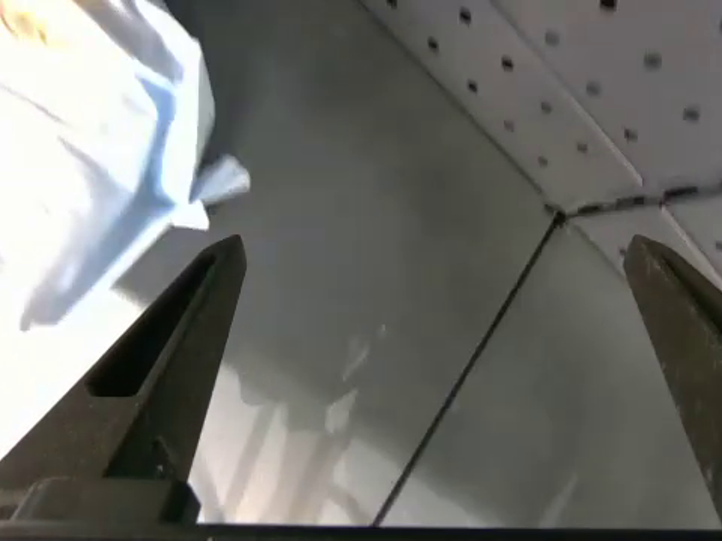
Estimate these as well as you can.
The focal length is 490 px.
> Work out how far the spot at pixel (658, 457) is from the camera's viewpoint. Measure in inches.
Around 11.4 inches.
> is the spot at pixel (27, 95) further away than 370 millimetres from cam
No.
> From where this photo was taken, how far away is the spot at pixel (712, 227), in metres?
Around 0.210 metres.
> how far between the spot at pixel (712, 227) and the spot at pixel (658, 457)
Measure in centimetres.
Around 15.8 centimetres.
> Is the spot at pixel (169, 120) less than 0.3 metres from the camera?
Yes.
